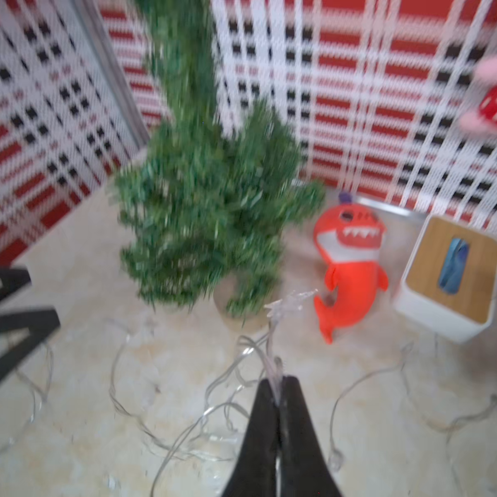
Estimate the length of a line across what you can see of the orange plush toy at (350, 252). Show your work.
Real size: about 18.5 cm
Edge pixels: (350, 203), (351, 324)
Size in the image = sqrt((351 - 350)^2 + (324 - 203)^2) = 121 px
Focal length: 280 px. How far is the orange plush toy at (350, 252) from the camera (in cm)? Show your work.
Depth = focal length * real size / size in the image = 280 * 18.5 / 121 = 42.8 cm
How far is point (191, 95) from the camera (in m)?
0.205
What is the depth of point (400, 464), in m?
0.344
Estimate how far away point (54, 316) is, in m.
0.189
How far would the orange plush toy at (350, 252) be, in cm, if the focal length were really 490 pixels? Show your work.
Depth = focal length * real size / size in the image = 490 * 18.5 / 121 = 74.9 cm
